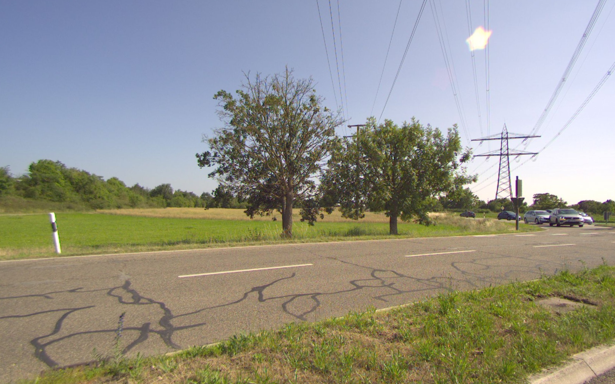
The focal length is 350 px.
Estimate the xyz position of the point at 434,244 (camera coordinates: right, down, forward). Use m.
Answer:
(4.22, 1.67, 11.60)

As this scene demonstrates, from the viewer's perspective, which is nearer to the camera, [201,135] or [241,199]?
[201,135]

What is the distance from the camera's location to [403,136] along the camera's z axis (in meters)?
18.7

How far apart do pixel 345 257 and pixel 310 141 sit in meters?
7.27

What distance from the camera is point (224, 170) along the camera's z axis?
1626 cm

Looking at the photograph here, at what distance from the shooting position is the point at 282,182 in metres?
14.4

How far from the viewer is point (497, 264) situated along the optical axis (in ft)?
26.5

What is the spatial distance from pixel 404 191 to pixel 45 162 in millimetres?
76892

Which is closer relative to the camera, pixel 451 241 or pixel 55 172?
pixel 451 241

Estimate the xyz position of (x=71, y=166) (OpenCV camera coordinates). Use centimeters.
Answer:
(-5416, -559, 7880)

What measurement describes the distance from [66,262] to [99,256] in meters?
0.76

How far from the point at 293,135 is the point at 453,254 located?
25.6 ft

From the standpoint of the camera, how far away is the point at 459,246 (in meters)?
11.3

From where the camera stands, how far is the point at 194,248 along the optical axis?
9.40 metres

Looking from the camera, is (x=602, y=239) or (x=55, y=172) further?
(x=55, y=172)

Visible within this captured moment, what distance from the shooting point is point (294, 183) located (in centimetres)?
1499

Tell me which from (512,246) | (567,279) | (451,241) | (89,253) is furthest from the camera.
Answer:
(451,241)

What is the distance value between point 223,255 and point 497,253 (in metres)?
7.62

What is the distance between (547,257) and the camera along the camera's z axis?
9.43 m

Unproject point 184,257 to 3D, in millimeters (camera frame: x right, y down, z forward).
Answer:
(-2937, 1491, 8197)

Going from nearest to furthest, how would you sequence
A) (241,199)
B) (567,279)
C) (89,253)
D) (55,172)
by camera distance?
(567,279) < (89,253) < (241,199) < (55,172)

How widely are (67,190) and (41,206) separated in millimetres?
13720

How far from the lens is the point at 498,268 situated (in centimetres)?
769
